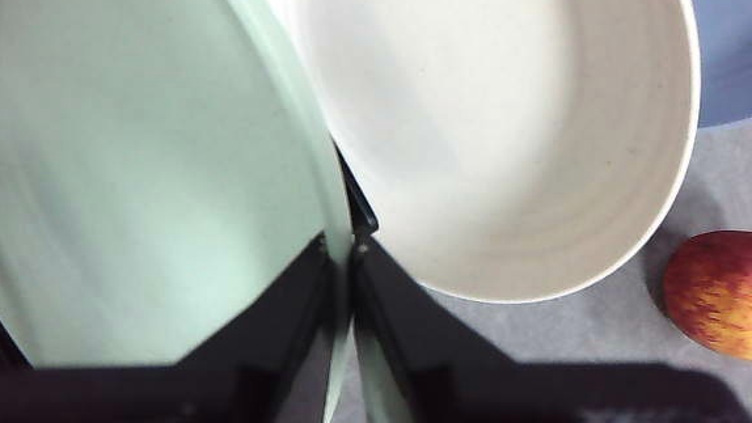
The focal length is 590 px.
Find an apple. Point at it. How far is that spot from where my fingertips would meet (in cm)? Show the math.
Where the fingertips would meet: pixel (341, 250), depth ≈ 13.3 cm
Apple: pixel (706, 280), depth ≈ 32.2 cm
Forward = object depth - fingertip depth = 32.2 - 13.3 = 18.9 cm
Right of the fingertips ≈ 19.6 cm
Down from the fingertips ≈ 5.4 cm
Straight-line distance = sqrt(forward^2 + right^2 + down^2) = sqrt(18.9^2 + 19.6^2 + 5.4^2) = 27.8 cm
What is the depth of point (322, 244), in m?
0.121
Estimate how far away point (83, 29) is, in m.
0.164
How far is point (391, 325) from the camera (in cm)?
8.8
